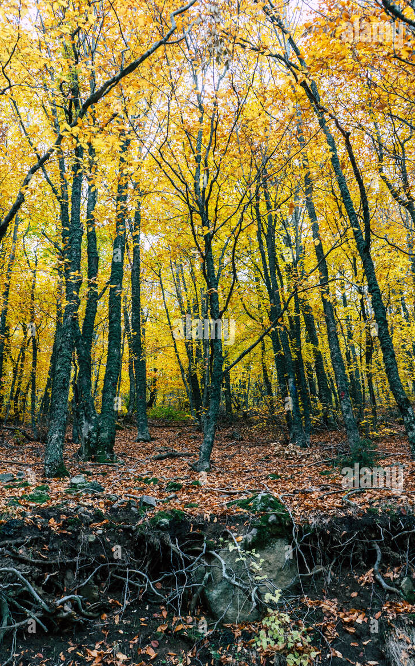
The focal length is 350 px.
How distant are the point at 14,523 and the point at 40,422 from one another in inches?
555

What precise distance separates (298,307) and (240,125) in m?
7.59

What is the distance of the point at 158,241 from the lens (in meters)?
19.4

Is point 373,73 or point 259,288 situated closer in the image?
point 373,73

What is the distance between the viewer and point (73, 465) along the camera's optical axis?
365 inches

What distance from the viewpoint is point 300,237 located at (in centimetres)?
1735

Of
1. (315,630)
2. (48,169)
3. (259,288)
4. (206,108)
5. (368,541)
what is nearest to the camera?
(315,630)

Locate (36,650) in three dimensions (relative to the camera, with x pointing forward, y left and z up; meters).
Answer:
(4.04, 2.08, -3.87)

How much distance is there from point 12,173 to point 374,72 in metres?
11.2

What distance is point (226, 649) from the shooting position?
4.23 meters

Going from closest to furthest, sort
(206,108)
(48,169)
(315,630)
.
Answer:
(315,630)
(206,108)
(48,169)

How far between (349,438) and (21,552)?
8.70 m

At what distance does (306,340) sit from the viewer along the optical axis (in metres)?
18.7

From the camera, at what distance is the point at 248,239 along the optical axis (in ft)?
58.9

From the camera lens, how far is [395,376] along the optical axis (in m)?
8.20

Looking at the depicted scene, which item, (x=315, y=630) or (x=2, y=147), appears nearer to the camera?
(x=315, y=630)

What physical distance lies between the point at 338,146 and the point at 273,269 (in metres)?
4.65

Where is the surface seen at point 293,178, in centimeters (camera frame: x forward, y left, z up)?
(1149, -268, 479)

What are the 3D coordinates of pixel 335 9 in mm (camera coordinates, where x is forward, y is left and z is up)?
(6746, -2282, 5721)

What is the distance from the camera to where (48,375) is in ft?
63.2

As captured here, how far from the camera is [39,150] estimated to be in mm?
6881

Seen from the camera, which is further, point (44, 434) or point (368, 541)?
point (44, 434)

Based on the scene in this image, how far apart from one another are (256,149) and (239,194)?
15.2 ft
